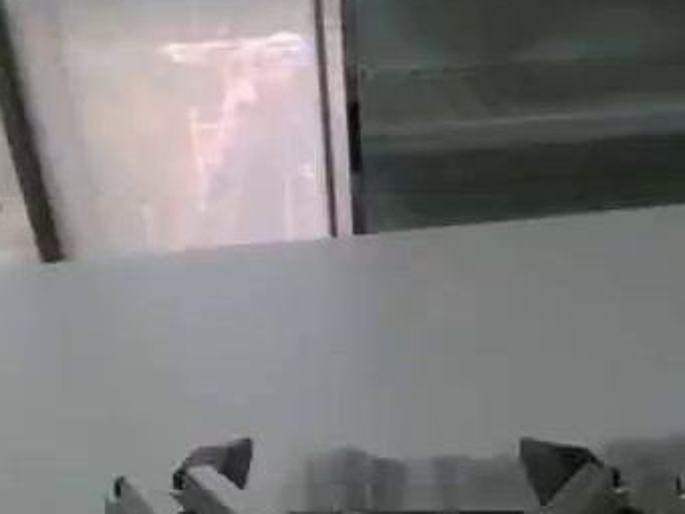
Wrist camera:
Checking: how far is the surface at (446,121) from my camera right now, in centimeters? 99.5 cm.
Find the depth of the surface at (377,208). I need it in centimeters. Close to 140.6 cm.
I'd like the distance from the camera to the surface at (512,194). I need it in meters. Close to 1.401 m.
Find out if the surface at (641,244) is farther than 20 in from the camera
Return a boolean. false
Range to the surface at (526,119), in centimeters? Its depth is about 98.5 cm.
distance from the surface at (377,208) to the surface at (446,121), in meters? About 0.431 m apart.
